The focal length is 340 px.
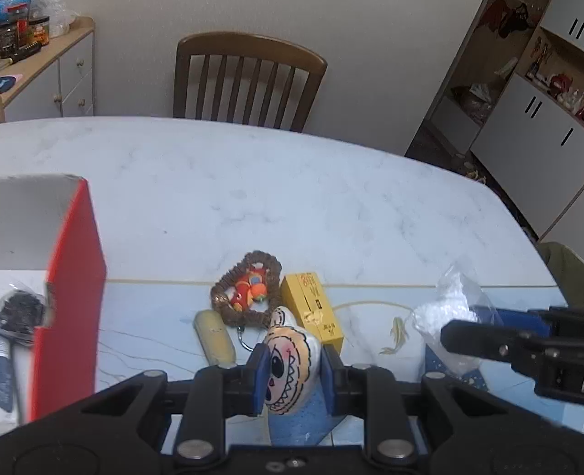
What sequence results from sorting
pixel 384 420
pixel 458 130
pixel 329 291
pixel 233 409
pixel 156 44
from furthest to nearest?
1. pixel 458 130
2. pixel 156 44
3. pixel 329 291
4. pixel 233 409
5. pixel 384 420

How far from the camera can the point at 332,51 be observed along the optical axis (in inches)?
39.22

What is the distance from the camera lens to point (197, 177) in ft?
1.267

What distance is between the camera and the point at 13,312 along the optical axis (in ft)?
0.634

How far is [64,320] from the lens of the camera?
0.514 feet

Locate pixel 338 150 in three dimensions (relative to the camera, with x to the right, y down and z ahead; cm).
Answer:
(7.2, -13.7, 51.5)

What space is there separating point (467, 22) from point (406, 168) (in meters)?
0.912

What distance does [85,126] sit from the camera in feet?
1.347

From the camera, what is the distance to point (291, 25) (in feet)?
2.976

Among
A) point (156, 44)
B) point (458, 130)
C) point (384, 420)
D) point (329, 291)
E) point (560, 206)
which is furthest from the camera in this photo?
point (458, 130)

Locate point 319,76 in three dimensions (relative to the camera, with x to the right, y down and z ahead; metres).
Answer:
(0.079, -0.476, 0.917)

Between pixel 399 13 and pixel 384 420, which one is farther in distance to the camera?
pixel 399 13

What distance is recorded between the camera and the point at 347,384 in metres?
0.095

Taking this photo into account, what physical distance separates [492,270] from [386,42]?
920 millimetres

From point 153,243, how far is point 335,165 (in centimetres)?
28.4

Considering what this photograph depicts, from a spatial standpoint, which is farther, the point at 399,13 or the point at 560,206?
the point at 560,206

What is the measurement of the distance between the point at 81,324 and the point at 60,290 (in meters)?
0.045

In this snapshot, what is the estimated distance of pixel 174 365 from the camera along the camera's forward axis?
0.754ft

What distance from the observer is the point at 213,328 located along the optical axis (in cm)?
24.4

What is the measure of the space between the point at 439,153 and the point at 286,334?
274.3 centimetres

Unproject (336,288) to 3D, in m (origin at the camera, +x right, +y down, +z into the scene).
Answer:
(0.043, 0.049, 0.323)

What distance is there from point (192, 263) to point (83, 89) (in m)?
0.888

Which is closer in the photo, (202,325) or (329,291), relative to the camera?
(202,325)
